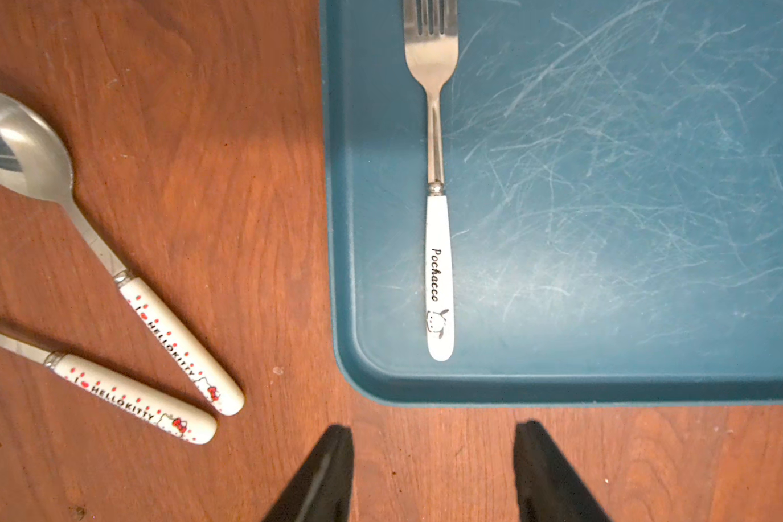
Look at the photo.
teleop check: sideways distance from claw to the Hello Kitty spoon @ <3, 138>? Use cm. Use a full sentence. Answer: The lateral offset of the Hello Kitty spoon @ <3, 138> from the gripper fingertips is 17.8 cm left.
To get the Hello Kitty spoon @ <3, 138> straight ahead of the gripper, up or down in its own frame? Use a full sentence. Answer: To aim directly at the Hello Kitty spoon @ <3, 138>, the end effector must shift, in its own frame, up.
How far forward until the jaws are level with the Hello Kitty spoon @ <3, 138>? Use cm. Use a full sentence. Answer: The remaining forward travel before the fingers are even with the Hello Kitty spoon @ <3, 138> is 9.0 cm.
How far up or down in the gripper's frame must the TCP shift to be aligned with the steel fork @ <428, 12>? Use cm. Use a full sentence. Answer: For the arm to point straight at the steel fork @ <428, 12>, its up/down shift in the gripper's own frame is 8.6 cm up.
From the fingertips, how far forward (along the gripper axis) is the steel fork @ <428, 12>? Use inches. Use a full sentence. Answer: Depth-wise, along the approach, the steel fork @ <428, 12> lies in front of the fingers by 4.7 in.
